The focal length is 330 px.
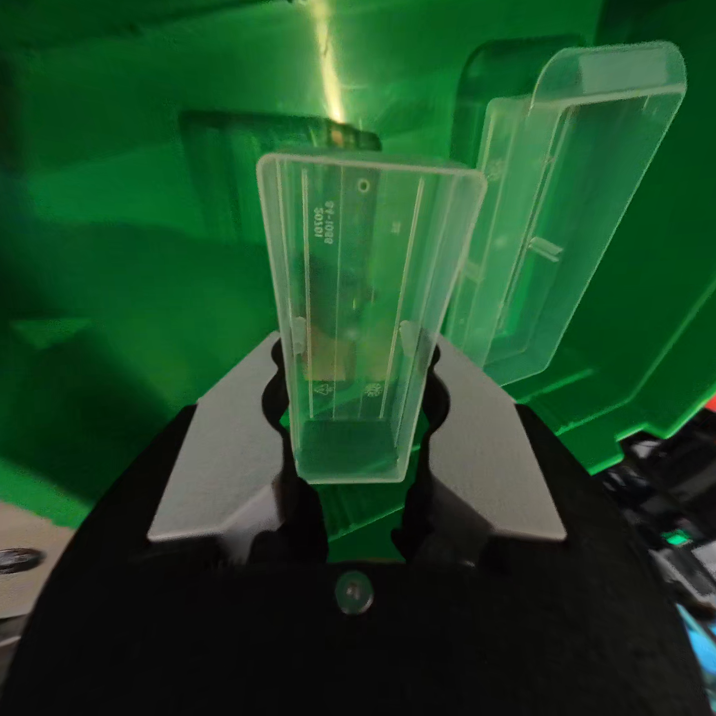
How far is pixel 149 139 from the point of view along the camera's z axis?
105mm

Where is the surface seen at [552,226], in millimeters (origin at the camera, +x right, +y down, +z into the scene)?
(101, -67, 172)

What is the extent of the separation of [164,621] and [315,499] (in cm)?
13.9

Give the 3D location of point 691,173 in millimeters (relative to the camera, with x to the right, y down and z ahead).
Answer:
(134, -74, 134)

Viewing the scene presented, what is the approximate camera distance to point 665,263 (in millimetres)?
153

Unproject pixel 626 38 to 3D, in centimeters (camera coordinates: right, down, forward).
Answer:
(10.7, -12.7, 13.4)

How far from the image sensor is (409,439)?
0.138 m

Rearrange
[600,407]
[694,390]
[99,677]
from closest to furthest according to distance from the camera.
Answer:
[99,677] → [694,390] → [600,407]

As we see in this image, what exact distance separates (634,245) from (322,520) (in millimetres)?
209

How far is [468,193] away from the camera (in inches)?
3.77

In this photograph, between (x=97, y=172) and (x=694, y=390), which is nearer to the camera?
(x=97, y=172)

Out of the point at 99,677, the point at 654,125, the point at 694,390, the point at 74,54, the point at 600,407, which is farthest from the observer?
the point at 600,407

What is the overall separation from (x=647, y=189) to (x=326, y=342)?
15.9cm

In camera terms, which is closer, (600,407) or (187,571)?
(187,571)

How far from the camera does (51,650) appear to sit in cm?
4.6

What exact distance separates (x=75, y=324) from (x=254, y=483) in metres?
0.116

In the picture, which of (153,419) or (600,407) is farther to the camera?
(600,407)

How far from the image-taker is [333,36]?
0.105m

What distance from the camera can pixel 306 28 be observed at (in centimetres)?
10.2

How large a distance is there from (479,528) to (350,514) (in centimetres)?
12.8

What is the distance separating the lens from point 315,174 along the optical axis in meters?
0.108

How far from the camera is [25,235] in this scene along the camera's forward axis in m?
0.109

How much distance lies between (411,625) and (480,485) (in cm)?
3.2
